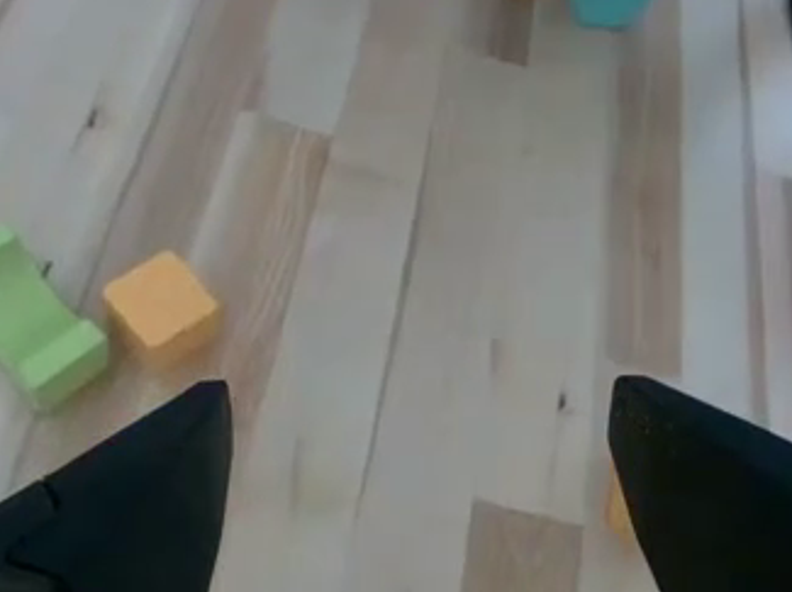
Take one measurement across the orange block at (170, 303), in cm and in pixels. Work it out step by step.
Real span ≈ 3.3 cm
Edges: (125, 338), (201, 281)
Apparent span = √((201 - 125)² + (338 - 281)²) = 95 px
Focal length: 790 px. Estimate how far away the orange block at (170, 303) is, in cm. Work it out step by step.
Distance = focal length × real span / apparent span = 790 × 3.3 / 95 = 27.4 cm
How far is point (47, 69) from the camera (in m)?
0.35
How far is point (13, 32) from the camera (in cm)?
34.9
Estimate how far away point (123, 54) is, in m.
0.36
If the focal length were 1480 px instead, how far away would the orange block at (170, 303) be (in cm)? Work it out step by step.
Distance = focal length × real span / apparent span = 1480 × 3.3 / 95 = 51.4 cm
